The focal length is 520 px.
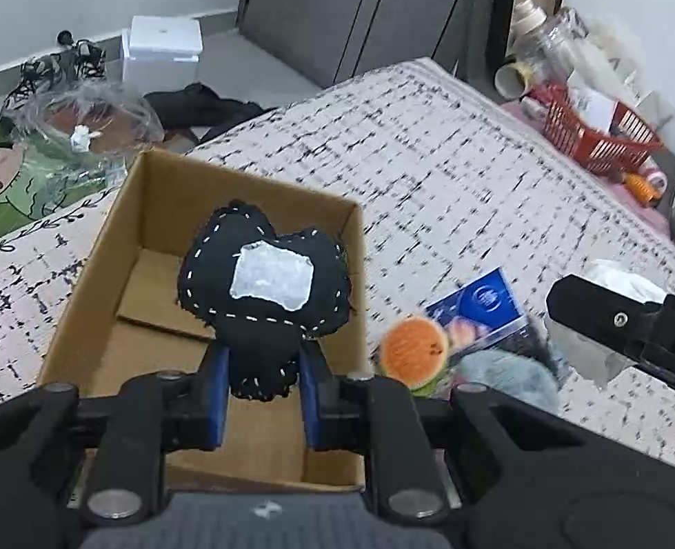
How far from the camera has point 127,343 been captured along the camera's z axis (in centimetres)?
32.2

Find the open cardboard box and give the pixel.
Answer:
[140,212]

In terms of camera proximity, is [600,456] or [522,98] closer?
[600,456]

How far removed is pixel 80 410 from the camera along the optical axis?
8.7 cm

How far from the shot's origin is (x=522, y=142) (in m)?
0.64

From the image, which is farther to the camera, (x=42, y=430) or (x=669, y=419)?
(x=669, y=419)

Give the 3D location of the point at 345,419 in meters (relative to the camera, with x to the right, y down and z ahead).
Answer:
(0.002, 0.029, 0.100)

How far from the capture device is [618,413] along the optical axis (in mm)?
401

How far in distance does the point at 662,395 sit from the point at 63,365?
511mm

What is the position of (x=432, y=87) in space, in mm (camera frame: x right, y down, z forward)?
(137, -254, 671)

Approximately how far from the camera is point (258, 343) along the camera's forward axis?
0.482 ft

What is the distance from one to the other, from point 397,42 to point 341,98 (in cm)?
84.2

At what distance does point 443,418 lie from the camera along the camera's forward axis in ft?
0.32

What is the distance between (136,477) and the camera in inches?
2.54

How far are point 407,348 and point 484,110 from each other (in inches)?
17.54

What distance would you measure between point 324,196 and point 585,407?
0.29 m

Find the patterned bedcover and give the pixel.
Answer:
[444,185]

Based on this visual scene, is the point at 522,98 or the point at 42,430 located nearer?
the point at 42,430

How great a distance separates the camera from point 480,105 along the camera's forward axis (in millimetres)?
679

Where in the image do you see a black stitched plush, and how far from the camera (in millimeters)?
(265,295), 149 millimeters
